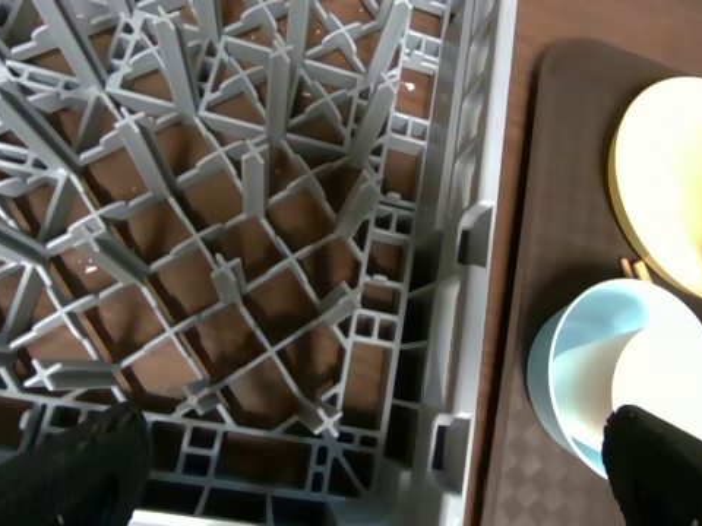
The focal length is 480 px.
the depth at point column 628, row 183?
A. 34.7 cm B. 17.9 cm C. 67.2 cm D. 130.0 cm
A
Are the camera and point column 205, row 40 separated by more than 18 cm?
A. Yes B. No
A
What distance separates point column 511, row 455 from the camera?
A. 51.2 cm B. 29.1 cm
B
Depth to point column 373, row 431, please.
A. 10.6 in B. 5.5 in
A
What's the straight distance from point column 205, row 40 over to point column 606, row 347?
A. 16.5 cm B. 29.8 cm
B
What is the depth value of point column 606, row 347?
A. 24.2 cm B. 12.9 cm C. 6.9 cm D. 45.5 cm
A
